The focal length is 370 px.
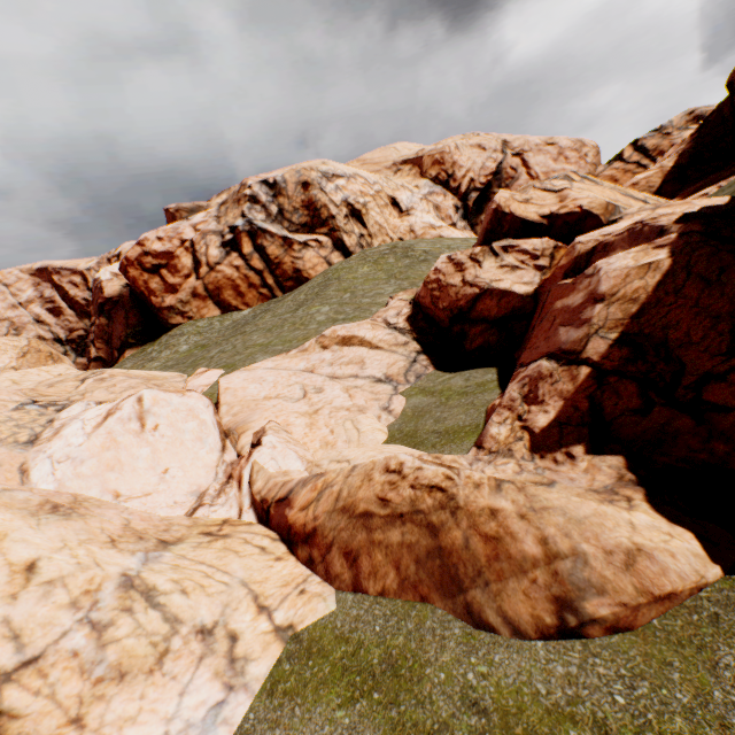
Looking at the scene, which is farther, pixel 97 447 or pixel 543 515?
pixel 97 447

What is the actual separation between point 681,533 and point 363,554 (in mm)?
4473

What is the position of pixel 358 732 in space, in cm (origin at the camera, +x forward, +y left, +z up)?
(423, 10, -420)

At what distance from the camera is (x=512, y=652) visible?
4340mm

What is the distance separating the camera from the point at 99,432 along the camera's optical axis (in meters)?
9.06

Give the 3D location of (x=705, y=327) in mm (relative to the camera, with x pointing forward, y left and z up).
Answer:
(6750, -6212, 728)

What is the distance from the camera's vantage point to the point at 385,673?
473 centimetres

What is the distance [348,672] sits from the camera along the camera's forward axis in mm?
4949

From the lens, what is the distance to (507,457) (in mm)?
7605

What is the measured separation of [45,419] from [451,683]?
1113 cm

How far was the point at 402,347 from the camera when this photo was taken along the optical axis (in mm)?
16328

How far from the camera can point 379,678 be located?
470cm

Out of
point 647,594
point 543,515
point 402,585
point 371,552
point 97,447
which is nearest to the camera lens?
point 647,594

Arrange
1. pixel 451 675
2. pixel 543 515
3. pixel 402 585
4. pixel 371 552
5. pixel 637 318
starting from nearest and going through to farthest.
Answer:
pixel 451 675 < pixel 543 515 < pixel 402 585 < pixel 371 552 < pixel 637 318

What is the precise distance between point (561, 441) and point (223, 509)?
763cm

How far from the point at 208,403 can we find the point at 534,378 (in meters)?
8.74

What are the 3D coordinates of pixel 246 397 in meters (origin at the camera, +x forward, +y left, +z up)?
(13.12, 4.32, -1.09)

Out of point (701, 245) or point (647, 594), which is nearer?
point (647, 594)

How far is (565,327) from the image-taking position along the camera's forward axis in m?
9.06

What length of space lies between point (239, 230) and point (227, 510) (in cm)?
3771

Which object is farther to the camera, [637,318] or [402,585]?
[637,318]

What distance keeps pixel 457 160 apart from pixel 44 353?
55.1m

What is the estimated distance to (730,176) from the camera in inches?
846
